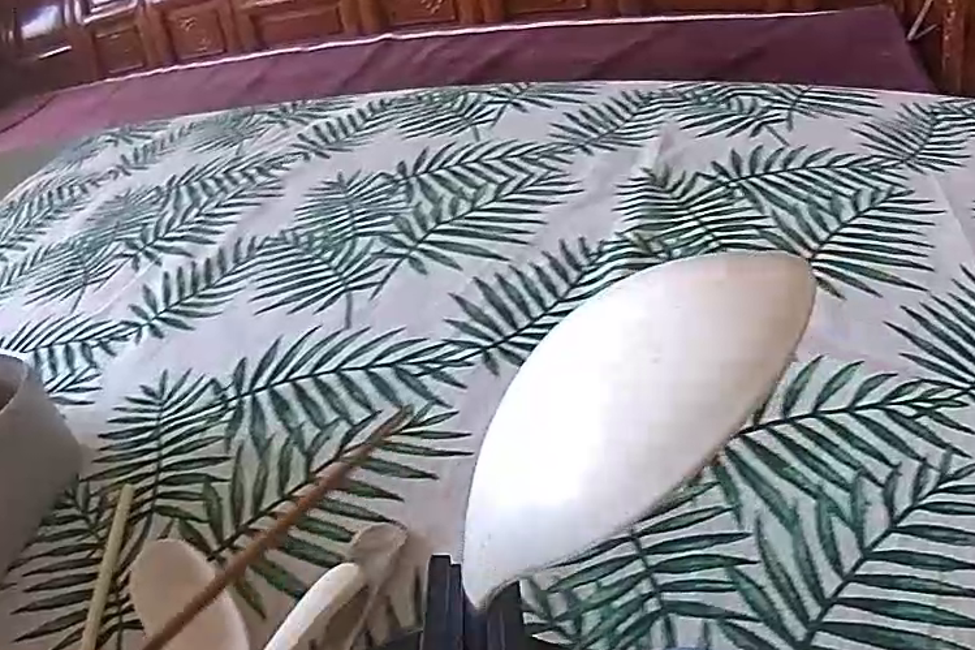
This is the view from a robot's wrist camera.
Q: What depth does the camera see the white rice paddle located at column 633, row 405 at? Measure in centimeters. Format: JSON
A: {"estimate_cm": 10.7}
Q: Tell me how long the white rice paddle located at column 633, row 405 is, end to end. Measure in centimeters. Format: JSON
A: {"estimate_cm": 6.3}
